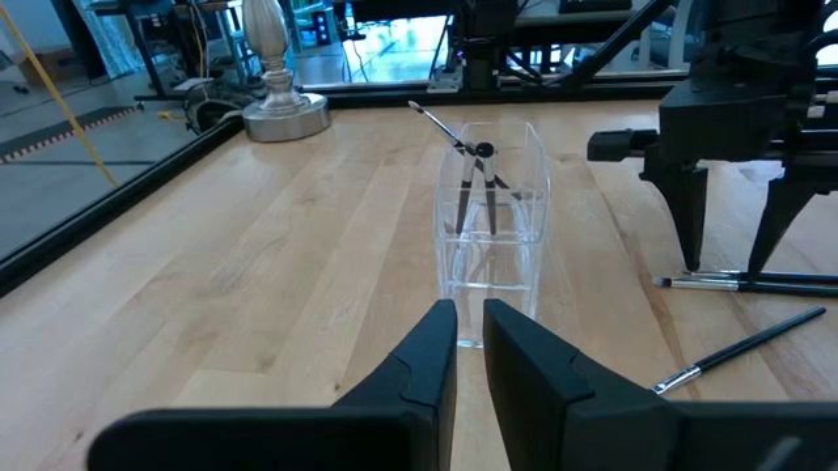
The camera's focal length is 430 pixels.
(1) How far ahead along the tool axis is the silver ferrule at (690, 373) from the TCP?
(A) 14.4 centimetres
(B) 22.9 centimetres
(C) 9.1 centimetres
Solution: C
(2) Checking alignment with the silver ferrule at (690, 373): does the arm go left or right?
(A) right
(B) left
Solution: A
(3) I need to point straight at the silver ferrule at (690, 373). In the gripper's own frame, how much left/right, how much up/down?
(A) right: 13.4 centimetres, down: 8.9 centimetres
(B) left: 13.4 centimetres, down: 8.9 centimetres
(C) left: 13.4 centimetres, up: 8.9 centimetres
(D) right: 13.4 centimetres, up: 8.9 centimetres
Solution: A
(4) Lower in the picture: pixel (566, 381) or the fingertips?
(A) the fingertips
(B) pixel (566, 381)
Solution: B
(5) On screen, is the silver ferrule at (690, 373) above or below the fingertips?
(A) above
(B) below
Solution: B
